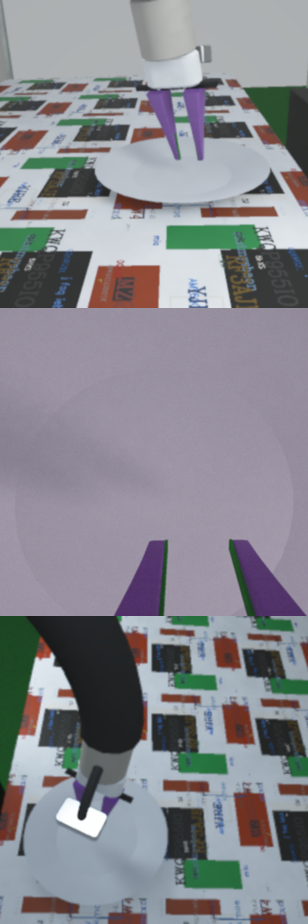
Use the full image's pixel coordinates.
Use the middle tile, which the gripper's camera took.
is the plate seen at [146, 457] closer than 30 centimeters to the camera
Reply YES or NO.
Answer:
YES.
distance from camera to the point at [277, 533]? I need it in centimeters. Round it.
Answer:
15 centimeters.
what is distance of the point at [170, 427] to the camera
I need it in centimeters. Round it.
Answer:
14 centimeters.
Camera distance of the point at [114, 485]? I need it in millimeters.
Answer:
144 millimeters.
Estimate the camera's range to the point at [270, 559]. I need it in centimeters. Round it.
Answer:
15 centimeters.
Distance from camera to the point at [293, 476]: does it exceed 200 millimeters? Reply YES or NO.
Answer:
NO.
